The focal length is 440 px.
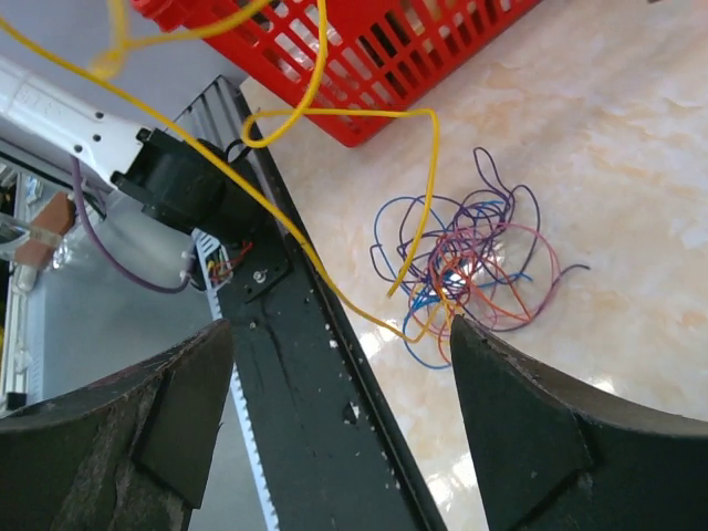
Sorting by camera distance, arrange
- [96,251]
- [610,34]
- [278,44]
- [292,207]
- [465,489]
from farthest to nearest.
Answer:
[96,251] > [292,207] > [610,34] > [278,44] > [465,489]

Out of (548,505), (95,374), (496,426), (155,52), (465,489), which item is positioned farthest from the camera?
(155,52)

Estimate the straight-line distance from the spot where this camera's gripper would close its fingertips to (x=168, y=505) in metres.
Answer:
0.074

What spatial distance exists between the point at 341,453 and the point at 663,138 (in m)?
0.342

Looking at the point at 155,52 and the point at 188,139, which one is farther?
the point at 155,52

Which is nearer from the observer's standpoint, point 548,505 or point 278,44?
point 548,505

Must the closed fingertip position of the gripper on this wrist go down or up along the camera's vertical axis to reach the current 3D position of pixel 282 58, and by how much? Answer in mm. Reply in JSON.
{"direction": "up", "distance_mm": 187}

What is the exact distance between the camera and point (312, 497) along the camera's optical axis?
1.157 feet

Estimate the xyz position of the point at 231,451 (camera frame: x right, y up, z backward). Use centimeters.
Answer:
(-11.8, -17.6, -41.5)

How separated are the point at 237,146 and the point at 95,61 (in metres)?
0.236

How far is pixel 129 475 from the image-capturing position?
0.251ft

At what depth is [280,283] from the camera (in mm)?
456

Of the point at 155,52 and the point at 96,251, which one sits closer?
the point at 155,52

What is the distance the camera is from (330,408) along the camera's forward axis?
375 millimetres

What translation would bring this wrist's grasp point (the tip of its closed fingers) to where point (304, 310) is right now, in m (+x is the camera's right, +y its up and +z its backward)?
(-0.045, -0.020, -0.279)

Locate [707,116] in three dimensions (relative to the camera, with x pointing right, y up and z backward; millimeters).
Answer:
(247, 106, -299)

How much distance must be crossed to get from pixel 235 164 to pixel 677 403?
50.7cm

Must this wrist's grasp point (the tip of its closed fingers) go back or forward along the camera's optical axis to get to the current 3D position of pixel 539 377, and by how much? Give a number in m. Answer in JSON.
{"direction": "back", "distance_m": 0.055}

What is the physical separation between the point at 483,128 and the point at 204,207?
27.3cm

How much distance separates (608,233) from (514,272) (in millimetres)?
70

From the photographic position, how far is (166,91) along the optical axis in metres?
0.663

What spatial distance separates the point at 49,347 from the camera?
66.4 cm

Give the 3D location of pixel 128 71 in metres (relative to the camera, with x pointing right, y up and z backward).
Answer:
(-0.326, 0.286, -0.620)

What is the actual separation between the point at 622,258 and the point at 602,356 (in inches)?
2.77

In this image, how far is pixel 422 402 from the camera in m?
0.339

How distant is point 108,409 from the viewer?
0.074 meters

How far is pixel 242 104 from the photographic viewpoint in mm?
624
